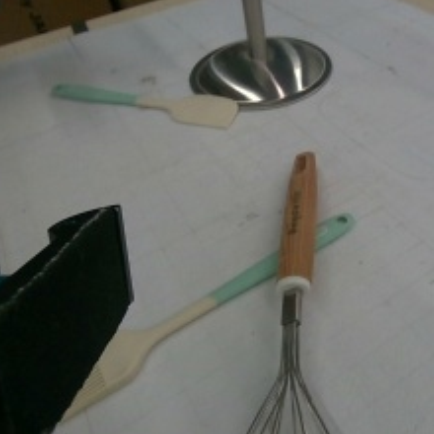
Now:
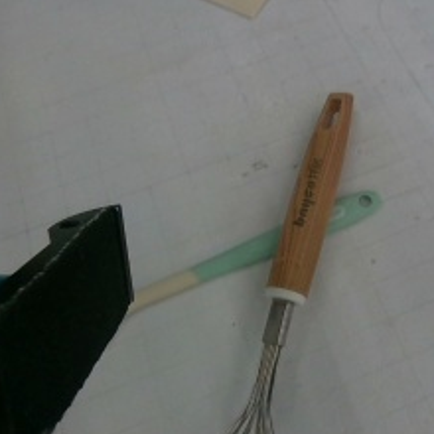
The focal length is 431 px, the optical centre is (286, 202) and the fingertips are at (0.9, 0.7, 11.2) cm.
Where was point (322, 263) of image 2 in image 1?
[318, 269]
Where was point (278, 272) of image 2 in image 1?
[283, 267]
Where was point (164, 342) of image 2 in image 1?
[193, 359]
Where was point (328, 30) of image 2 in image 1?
[285, 126]
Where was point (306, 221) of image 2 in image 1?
[298, 230]
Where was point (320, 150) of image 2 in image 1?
[297, 186]
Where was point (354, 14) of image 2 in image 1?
[302, 114]
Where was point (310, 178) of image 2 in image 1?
[294, 203]
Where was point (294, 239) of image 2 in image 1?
[291, 243]
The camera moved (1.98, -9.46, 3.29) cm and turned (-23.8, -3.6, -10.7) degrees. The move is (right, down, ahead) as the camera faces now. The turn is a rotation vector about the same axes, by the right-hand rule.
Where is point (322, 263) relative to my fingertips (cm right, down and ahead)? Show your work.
Match in image 1: (318, 269)
Lens distortion: small
Corrected for the turn = (318, 269) rotated by (23.8, 3.6, 10.7) degrees = (350, 95)
Shift in y = 95 - 263 = -168 px
Pixels from centre = 95 - 202 = -107 px
Depth = (focal length * move down - pixels from centre * move ahead) / shift = (431 * (-9.46) - (-107) * 3.29) / (-168) = (-4077.26 - (-352.03)) / (-168) = -3725.23 / (-168) = 22.2 cm
Right of the camera = (x - centre x) * depth / focal length = (322 - 286) * 22.2 / 431 = 1.9 cm
Down from the camera = (y - centre y) * depth / focal length = (263 - 202) * 22.2 / 431 = 3.1 cm
From the fingertips = (right, down, depth) - fingertips = (1.9, 3.1, 22.2) - (0.9, 0.7, 11.2) = (1.0, 2.4, 11.0) cm
If I closed now, would that point be between the fingertips? no
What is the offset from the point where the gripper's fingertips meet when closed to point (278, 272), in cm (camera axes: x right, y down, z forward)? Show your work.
Match in image 1: (283, 267)
Lens distortion: small
Corrected for the turn = (283, 267) rotated by (23.8, 3.6, 10.7) degrees = (315, 87)
Shift in y = 87 - 272 = -185 px
Pixels from centre = 87 - 202 = -115 px
Depth = (focal length * move down - pixels from centre * move ahead) / shift = (431 * (-9.46) - (-115) * 3.29) / (-185) = (-4077.26 - (-378.35)) / (-185) = -3698.91 / (-185) = 20.0 cm
Right of the camera = (x - centre x) * depth / focal length = (278 - 286) * 20.0 / 431 = -0.4 cm
Down from the camera = (y - centre y) * depth / focal length = (272 - 202) * 20.0 / 431 = 3.2 cm
From the fingertips = (right, down, depth) - fingertips = (-0.4, 3.2, 20.0) - (0.9, 0.7, 11.2) = (-1.3, 2.5, 8.8) cm
If I closed now, would that point be between the fingertips? no
